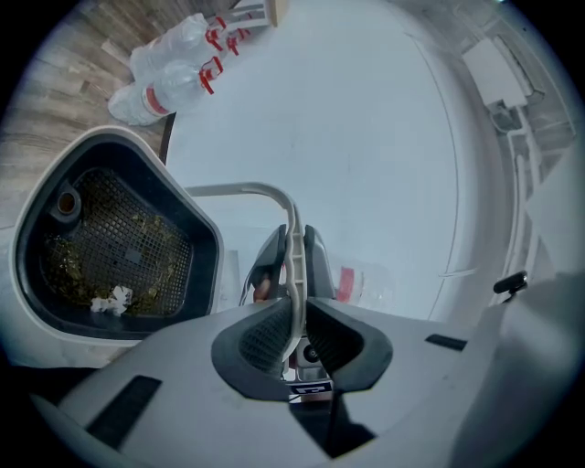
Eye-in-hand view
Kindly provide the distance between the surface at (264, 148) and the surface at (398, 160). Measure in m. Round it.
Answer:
0.73 metres
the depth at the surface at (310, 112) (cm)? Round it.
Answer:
58 centimetres
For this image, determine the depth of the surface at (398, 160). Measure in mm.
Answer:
612 millimetres
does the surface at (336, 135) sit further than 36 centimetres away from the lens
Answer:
Yes
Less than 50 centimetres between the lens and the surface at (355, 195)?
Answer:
No
